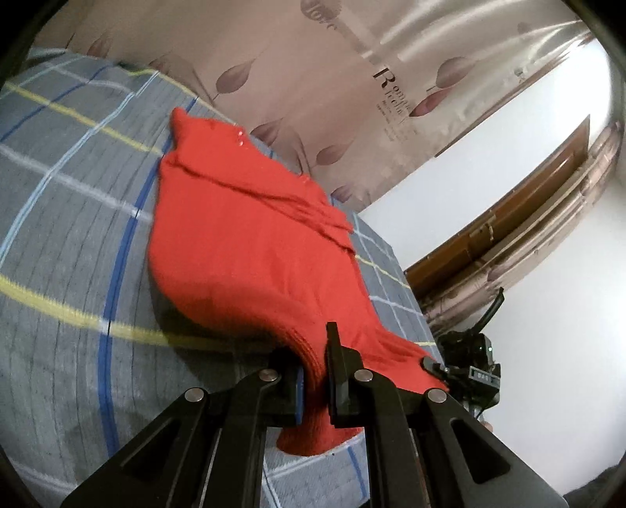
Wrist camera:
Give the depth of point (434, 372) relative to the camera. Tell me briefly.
Roughly 265 mm.
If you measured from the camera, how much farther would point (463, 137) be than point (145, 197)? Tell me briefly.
369 mm more distance.
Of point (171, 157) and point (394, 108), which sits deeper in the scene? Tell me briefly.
Point (394, 108), it's more distant.
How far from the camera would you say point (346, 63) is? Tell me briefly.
Somewhere near 359 mm.
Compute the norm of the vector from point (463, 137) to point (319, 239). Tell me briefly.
It's about 584 mm.
